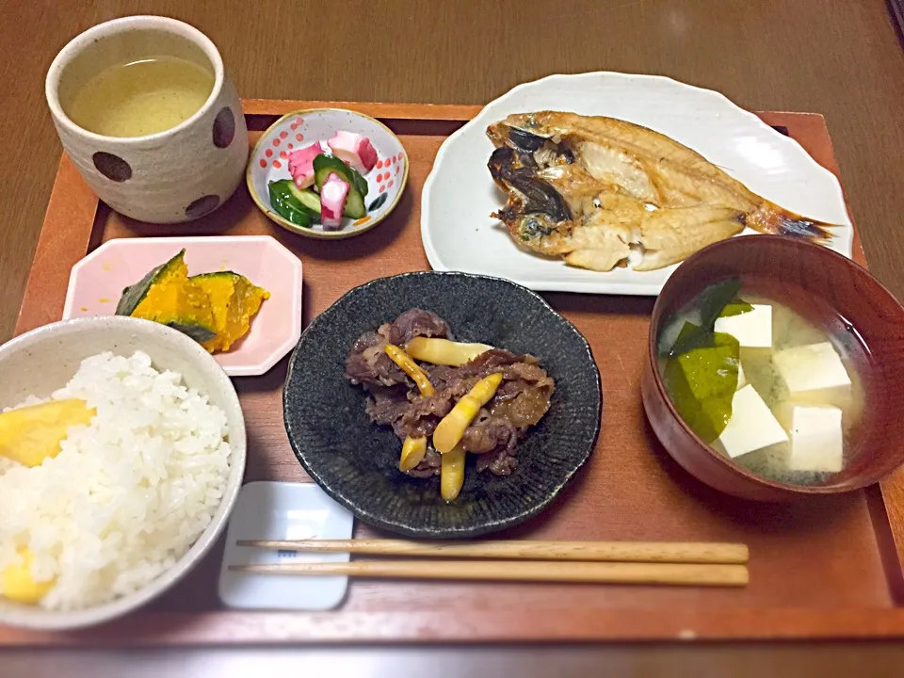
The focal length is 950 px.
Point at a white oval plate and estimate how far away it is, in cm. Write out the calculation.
Location: (632, 103)
Edges: (421, 204), (801, 148)
Apparent size = sqrt((801 - 421)^2 + (204 - 148)^2) = 384 px
True size: about 21.9 cm
Distance = focal length * true size / apparent size = 950 * 21.9 / 384 = 54.2 cm
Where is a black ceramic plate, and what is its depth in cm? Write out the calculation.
Location: (379, 449)
Edges: (285, 415), (599, 395)
Apparent size = sqrt((599 - 285)^2 + (415 - 395)^2) = 315 px
True size: about 14.6 cm
Distance = focal length * true size / apparent size = 950 * 14.6 / 315 = 44.0 cm
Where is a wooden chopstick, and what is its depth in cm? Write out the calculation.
Location: (523, 572)
Edges: (229, 568), (745, 575)
Apparent size = sqrt((745 - 229)^2 + (575 - 568)^2) = 516 px
True size: about 22.1 cm
Distance = focal length * true size / apparent size = 950 * 22.1 / 516 = 40.7 cm
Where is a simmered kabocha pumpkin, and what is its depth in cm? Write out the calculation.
Location: (195, 302)
Edges: (123, 291), (255, 312)
Apparent size = sqrt((255 - 123)^2 + (312 - 291)^2) = 134 px
True size: about 6.4 cm
Distance = focal length * true size / apparent size = 950 * 6.4 / 134 = 45.4 cm
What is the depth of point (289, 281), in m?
0.479
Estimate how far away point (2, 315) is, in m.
0.495
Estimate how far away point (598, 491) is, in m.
0.439
